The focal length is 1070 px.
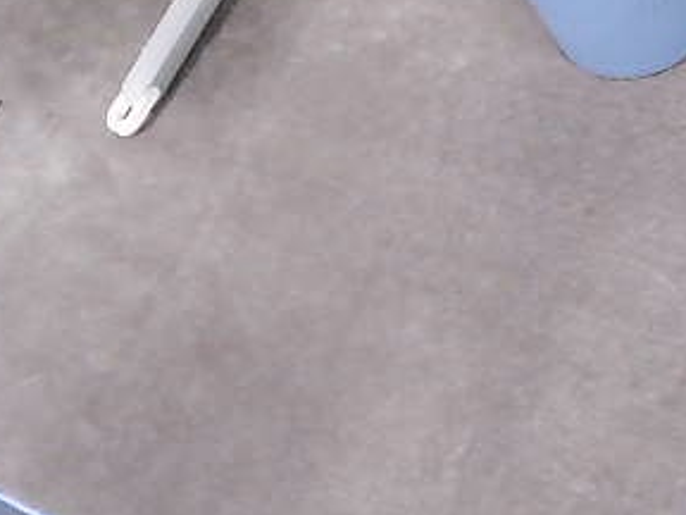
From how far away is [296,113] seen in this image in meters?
0.434

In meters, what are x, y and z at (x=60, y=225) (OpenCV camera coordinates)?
(-0.121, -0.014, 0.458)

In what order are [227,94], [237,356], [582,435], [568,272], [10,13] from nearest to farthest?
1. [582,435]
2. [568,272]
3. [237,356]
4. [227,94]
5. [10,13]

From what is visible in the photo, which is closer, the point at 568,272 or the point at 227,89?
the point at 568,272

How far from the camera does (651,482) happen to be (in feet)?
1.059

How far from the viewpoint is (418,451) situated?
0.354 m

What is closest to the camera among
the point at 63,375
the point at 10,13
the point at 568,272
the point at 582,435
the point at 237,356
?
the point at 582,435

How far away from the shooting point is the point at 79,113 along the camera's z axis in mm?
482

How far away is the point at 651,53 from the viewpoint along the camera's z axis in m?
0.363

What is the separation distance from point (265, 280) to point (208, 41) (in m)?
0.125

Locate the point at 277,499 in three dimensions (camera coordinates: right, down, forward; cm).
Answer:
(-2.2, 8.3, 36.7)

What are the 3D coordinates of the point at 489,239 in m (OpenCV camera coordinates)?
(0.051, -0.006, 0.377)

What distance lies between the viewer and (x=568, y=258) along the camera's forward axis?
36.2cm

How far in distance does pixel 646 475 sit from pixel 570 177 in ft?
0.349

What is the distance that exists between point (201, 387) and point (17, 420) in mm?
82

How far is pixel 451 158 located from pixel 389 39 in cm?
6.6

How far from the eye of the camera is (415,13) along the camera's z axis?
0.431 meters

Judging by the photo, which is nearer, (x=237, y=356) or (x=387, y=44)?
(x=237, y=356)

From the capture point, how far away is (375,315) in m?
0.381

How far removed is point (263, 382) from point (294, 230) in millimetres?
61

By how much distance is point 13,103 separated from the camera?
0.502 metres

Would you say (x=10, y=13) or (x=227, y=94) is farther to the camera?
(x=10, y=13)

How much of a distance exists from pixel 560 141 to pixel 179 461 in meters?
0.178
